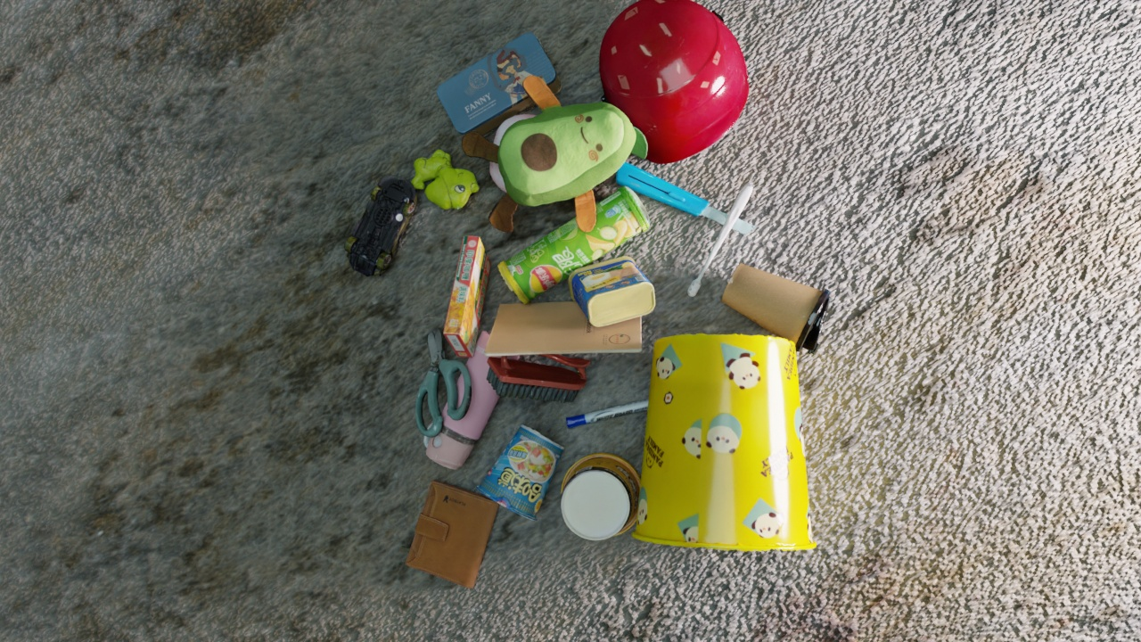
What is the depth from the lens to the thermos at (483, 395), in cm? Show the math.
Opposite edges: (489, 338), (426, 455)
True span across the view ≈ 19.3 cm
Apparent span = √((489 − 426)² + (455 − 338)²) = 133 px
Focal length ≈ 820 px
Distance from the camera = focal length × true span / apparent span = 820 × 19.3 / 133 = 119.0 cm
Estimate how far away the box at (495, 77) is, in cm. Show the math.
Opposite edges: (446, 113), (546, 54)
True span across the view ≈ 17.1 cm
Apparent span = √((546 − 446)² + (113 − 54)²) = 116 px
Distance from the camera = focal length × true span / apparent span = 820 × 17.1 / 116 = 120.9 cm
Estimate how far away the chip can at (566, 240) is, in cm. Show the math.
Opposite edges: (508, 287), (641, 203)
True span across the view ≈ 22.5 cm
Apparent span = √((641 − 508)² + (287 − 203)²) = 157 px
Distance from the camera = focal length × true span / apparent span = 820 × 22.5 / 157 = 117.5 cm
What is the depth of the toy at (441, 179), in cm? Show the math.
Opposite edges: (416, 159), (467, 203)
True span across the view ≈ 10.0 cm
Apparent span = √((467 − 416)² + (203 − 159)²) = 67 px
Distance from the camera = focal length × true span / apparent span = 820 × 10.0 / 67 = 122.4 cm
